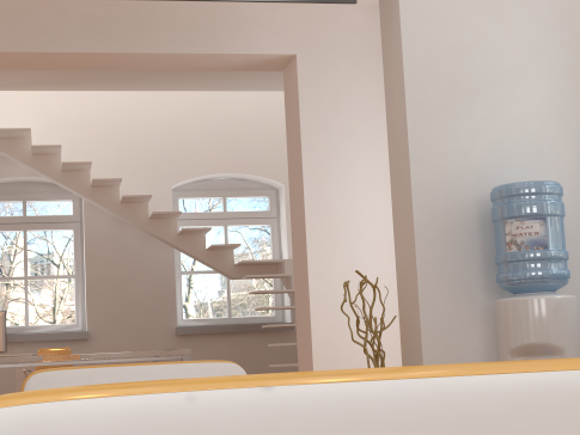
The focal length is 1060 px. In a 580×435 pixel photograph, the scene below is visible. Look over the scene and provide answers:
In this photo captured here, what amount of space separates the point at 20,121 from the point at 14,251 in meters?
2.44

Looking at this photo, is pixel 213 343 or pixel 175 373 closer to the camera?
pixel 175 373

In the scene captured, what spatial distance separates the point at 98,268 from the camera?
1166 cm

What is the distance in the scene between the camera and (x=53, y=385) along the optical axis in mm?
4101

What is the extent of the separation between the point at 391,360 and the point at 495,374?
288 inches

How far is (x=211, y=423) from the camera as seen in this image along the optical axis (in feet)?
2.86

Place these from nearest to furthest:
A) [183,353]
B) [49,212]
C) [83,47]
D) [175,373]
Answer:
[175,373] < [83,47] < [183,353] < [49,212]

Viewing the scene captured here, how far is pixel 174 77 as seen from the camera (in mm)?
10325

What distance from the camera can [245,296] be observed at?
1411 centimetres

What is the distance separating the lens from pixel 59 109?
38.7 feet

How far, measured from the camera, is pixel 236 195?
40.9 feet

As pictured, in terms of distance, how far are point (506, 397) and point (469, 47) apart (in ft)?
17.1

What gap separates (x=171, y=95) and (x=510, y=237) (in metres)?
7.23

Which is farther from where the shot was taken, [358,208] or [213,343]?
[213,343]

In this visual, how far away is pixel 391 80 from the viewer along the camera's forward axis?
19.9ft

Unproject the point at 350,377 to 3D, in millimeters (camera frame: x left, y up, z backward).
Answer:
(-52, -137, -912)

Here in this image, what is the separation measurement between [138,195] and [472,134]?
5490mm

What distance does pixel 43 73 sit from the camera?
9.94m

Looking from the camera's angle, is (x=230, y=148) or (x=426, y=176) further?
(x=230, y=148)

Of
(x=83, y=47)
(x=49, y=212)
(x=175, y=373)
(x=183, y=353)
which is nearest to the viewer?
(x=175, y=373)

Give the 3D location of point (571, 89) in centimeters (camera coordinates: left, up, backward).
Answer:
(-159, 73, -606)

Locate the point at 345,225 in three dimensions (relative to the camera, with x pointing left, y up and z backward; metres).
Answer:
(-0.42, -0.06, -8.22)

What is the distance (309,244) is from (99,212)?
427cm
